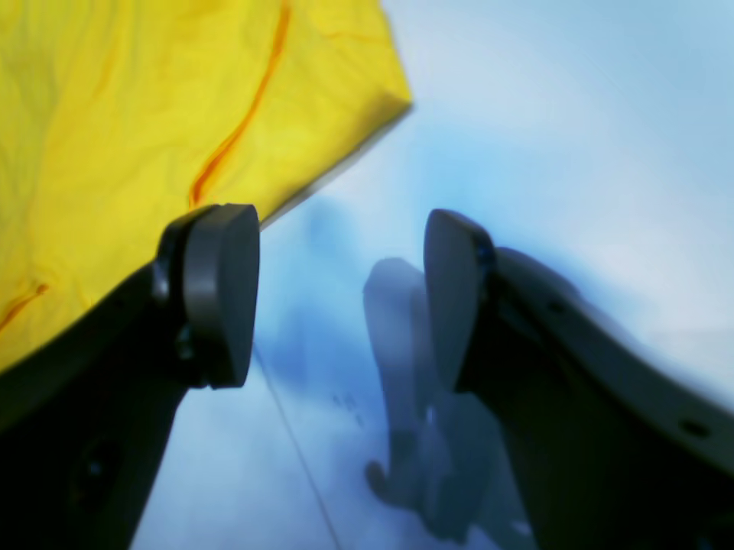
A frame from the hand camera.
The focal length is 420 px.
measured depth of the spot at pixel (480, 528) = 6 inches
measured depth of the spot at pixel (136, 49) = 9 inches
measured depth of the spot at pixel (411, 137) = 7 inches
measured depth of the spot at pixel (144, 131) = 8 inches
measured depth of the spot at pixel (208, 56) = 8 inches
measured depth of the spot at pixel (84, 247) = 9 inches
